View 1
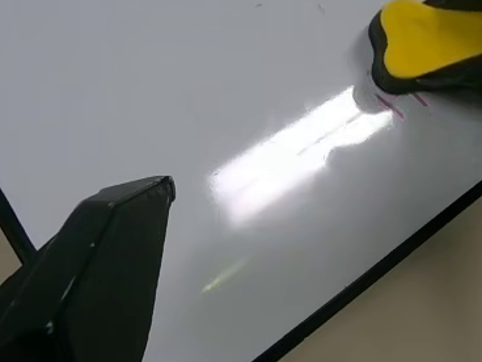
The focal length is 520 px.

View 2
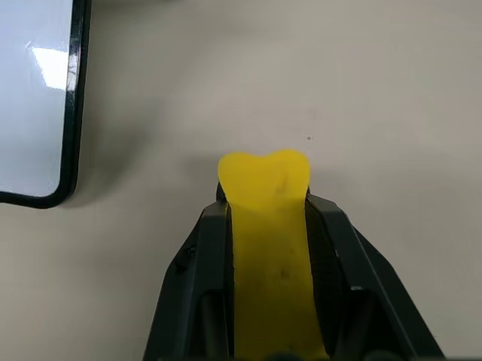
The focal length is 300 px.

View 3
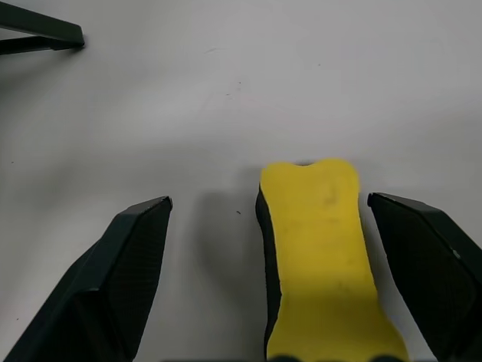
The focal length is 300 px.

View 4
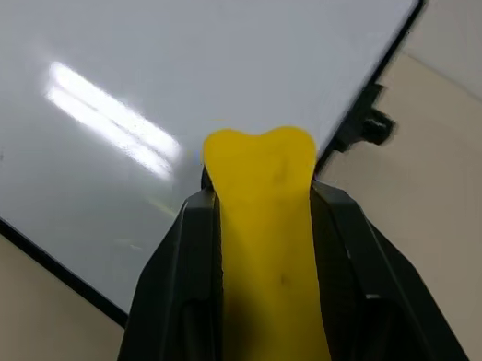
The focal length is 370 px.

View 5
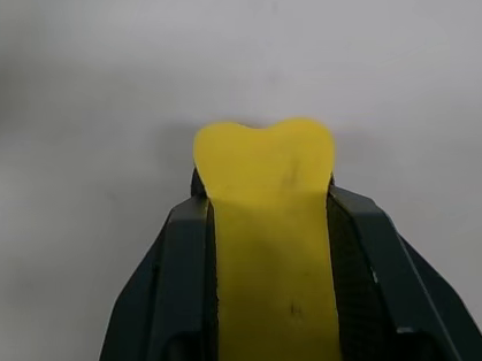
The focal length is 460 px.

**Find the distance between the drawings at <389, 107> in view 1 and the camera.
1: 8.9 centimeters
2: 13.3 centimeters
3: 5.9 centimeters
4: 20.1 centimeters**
4

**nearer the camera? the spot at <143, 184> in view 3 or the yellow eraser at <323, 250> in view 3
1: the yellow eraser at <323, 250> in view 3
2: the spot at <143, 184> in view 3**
1

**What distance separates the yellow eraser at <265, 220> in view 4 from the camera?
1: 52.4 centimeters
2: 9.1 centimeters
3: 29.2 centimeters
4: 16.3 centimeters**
2

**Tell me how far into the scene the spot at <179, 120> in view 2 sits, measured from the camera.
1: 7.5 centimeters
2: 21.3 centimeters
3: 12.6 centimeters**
3

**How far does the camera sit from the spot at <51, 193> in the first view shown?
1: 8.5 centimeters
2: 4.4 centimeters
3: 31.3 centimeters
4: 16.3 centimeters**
4

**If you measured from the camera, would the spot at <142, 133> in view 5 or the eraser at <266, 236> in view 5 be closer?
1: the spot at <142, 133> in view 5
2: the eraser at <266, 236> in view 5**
2

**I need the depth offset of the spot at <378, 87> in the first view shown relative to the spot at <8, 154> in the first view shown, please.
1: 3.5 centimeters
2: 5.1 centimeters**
1

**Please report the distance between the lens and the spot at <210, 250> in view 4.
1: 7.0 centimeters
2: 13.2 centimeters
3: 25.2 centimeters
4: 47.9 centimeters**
1

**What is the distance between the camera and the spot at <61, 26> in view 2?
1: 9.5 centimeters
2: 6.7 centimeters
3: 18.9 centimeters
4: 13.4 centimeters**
1

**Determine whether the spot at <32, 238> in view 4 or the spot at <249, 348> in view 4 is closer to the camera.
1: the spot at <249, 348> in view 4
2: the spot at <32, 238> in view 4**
1

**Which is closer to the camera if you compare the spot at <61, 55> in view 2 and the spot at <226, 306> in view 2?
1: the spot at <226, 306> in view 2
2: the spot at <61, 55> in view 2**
1

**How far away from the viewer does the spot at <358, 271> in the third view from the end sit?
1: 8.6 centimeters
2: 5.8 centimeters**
1

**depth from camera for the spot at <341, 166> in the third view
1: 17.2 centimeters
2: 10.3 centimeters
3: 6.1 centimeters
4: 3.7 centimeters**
2

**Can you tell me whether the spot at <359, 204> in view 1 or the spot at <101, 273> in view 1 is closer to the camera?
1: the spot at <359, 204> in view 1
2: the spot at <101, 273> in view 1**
2

